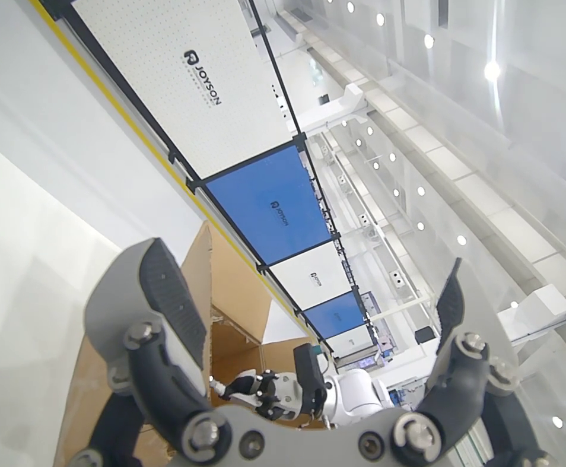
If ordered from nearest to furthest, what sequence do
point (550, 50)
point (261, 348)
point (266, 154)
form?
point (261, 348)
point (266, 154)
point (550, 50)

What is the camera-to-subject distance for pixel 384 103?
7287 millimetres

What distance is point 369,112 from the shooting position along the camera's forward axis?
774.0 cm

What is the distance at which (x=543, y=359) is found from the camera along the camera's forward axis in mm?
4712

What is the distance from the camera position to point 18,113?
128.0cm

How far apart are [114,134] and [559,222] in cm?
647.9

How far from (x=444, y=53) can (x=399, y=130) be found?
6.025ft

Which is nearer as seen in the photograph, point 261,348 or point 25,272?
point 25,272

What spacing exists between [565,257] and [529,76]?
314.9cm

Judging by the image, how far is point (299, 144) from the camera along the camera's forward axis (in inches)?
104.96

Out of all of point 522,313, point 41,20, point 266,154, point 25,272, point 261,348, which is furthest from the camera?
point 522,313

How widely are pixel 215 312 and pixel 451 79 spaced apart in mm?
6933

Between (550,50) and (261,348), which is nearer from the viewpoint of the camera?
(261,348)

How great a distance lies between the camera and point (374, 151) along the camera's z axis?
7.89 metres

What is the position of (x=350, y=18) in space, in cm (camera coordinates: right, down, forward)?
(180.5, -587.3, 761.7)

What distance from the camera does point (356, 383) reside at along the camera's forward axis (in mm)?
510

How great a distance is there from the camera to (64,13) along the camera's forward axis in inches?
70.34

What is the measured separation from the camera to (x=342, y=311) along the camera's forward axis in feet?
15.89

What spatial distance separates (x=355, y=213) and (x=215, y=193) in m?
5.12

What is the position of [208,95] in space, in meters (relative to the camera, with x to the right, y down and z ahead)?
(-0.571, -1.064, 2.262)

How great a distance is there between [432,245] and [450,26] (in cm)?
468.3

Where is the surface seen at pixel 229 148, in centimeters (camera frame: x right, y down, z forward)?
(-46.9, -74.9, 258.2)

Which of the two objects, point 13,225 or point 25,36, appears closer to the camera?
point 13,225
